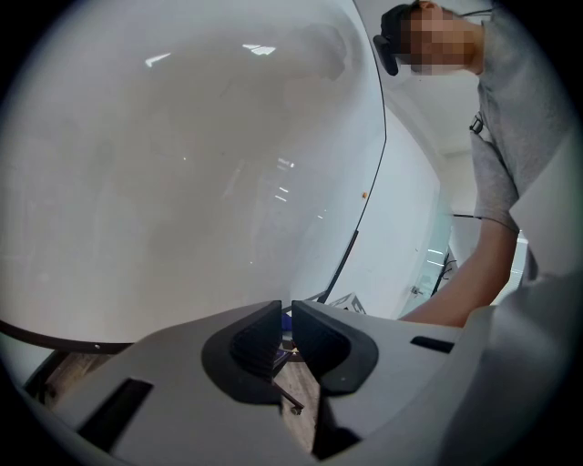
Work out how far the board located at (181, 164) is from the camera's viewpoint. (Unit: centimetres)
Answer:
8.3 cm.
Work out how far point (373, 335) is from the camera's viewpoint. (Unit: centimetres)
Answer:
5.3 cm.
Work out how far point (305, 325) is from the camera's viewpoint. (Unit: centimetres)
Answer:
8.7 cm.
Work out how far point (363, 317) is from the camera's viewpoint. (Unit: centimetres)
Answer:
7.0 cm.
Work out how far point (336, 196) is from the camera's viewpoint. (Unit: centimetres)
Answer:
32.4 cm.
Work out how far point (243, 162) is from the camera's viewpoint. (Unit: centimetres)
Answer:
12.3 cm.
